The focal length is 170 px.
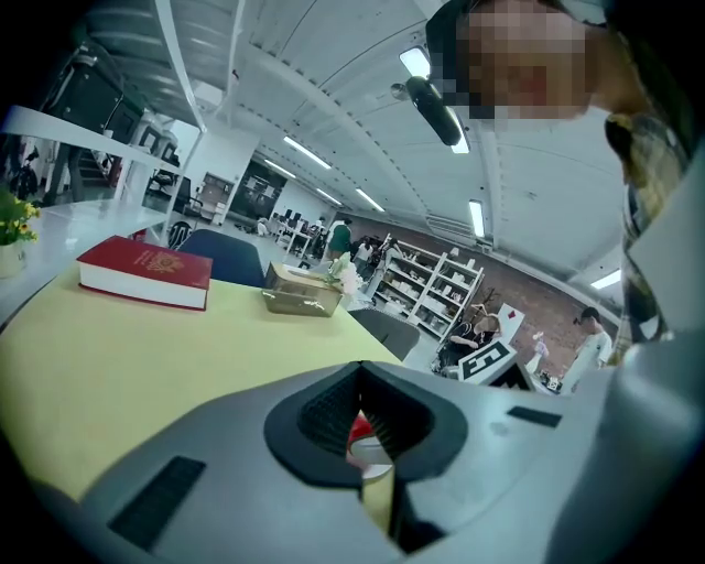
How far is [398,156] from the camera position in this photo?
2619 millimetres

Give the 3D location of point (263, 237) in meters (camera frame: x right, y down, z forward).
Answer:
(-3.070, -1.472, 5.143)

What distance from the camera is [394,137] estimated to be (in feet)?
7.042

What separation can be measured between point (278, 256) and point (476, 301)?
5.089 metres

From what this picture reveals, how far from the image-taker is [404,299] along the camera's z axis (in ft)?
15.321

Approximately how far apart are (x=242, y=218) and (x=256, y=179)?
1.366 m

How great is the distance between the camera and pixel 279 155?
14.268 feet

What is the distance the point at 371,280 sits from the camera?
3.501m

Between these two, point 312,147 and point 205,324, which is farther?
point 312,147

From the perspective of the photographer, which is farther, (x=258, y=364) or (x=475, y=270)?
(x=475, y=270)

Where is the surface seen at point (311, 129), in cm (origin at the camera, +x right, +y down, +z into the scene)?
(-90.4, -316.6, 270.8)

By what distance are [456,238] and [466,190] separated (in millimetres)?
1800

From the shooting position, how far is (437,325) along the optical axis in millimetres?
3740

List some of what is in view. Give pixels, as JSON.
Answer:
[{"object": "apple", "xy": [362, 433]}]

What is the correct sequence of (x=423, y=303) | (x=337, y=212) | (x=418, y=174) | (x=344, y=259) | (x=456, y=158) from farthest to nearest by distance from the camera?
1. (x=337, y=212)
2. (x=423, y=303)
3. (x=418, y=174)
4. (x=456, y=158)
5. (x=344, y=259)

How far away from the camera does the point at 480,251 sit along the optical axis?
3.700m

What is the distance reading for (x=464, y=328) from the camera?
2095mm

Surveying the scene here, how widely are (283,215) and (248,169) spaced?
2.028 meters
